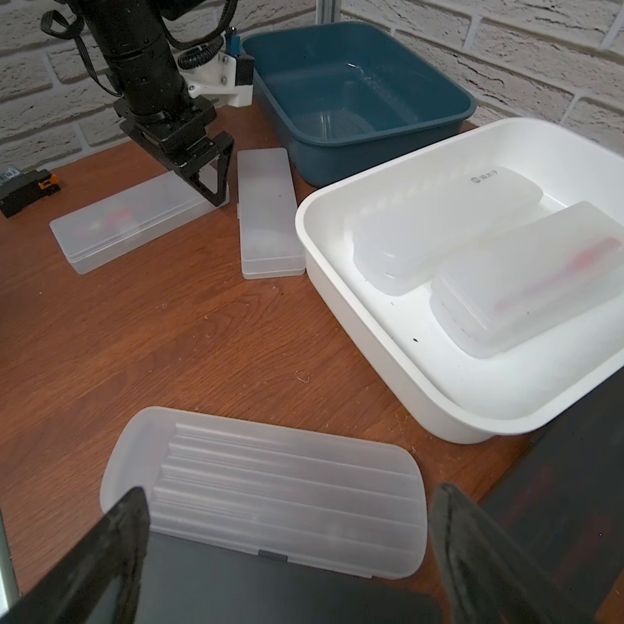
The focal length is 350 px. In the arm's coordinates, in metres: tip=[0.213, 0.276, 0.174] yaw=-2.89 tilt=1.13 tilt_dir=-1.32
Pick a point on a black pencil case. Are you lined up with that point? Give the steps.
Black pencil case: at (272, 589)
Spot straight below the gripper: (290, 558)
Error right in the image: about -0.011 m
Error up in the image: about -0.014 m
Image right, in the arm's axes = (cos(yaw), sin(yaw)) = (cos(-2.89), sin(-2.89)) = (-0.969, -0.249)
Image up, in the arm's axes = (-sin(yaw), cos(yaw)) = (0.249, -0.969)
Move = error right * image right + error up * image up = -0.011 * (-0.969, -0.249) + (-0.014) * (0.249, -0.969) = (0.007, 0.016) m
Goal = tip + move = (0.213, 0.276) + (0.007, 0.016) = (0.220, 0.292) m
Length of the move = sqrt(0.007^2 + 0.016^2) = 0.017 m
Lined up (within 0.02 m)? 0.017 < 0.02, so yes
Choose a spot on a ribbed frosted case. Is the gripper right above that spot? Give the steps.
Ribbed frosted case: at (264, 486)
Spot straight below the gripper: (290, 558)
Error right in the image: about -0.019 m
Error up in the image: about 0.039 m
Image right, in the arm's axes = (cos(yaw), sin(yaw)) = (cos(-2.89), sin(-2.89)) = (-0.969, -0.249)
Image up, in the arm's axes = (-sin(yaw), cos(yaw)) = (0.249, -0.969)
Move = error right * image right + error up * image up = -0.019 * (-0.969, -0.249) + 0.039 * (0.249, -0.969) = (0.028, -0.033) m
Goal = tip + move = (0.213, 0.276) + (0.028, -0.033) = (0.241, 0.243) m
Length of the move = sqrt(0.028^2 + (-0.033)^2) = 0.043 m
Lined up (within 0.02 m)? 0.043 >= 0.02, so no
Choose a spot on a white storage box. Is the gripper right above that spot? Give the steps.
White storage box: at (380, 335)
Spot straight below the gripper: (290, 558)
Error right in the image: about 0.059 m
Error up in the image: about 0.119 m
Image right, in the arm's axes = (cos(yaw), sin(yaw)) = (cos(-2.89), sin(-2.89)) = (-0.969, -0.249)
Image up, in the arm's axes = (-sin(yaw), cos(yaw)) = (0.249, -0.969)
Move = error right * image right + error up * image up = 0.059 * (-0.969, -0.249) + 0.119 * (0.249, -0.969) = (-0.028, -0.130) m
Goal = tip + move = (0.213, 0.276) + (-0.028, -0.130) = (0.185, 0.146) m
Length of the move = sqrt((-0.028)^2 + (-0.130)^2) = 0.133 m
Lined up (within 0.02 m)? 0.133 >= 0.02, so no
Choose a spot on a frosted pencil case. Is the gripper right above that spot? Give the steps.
Frosted pencil case: at (131, 224)
Spot straight below the gripper: (290, 558)
Error right in the image: about -0.184 m
Error up in the image: about 0.291 m
Image right, in the arm's axes = (cos(yaw), sin(yaw)) = (cos(-2.89), sin(-2.89)) = (-0.969, -0.249)
Image up, in the arm's axes = (-sin(yaw), cos(yaw)) = (0.249, -0.969)
Move = error right * image right + error up * image up = -0.184 * (-0.969, -0.249) + 0.291 * (0.249, -0.969) = (0.251, -0.236) m
Goal = tip + move = (0.213, 0.276) + (0.251, -0.236) = (0.464, 0.040) m
Length of the move = sqrt(0.251^2 + (-0.236)^2) = 0.345 m
Lined up (within 0.02 m)? 0.345 >= 0.02, so no
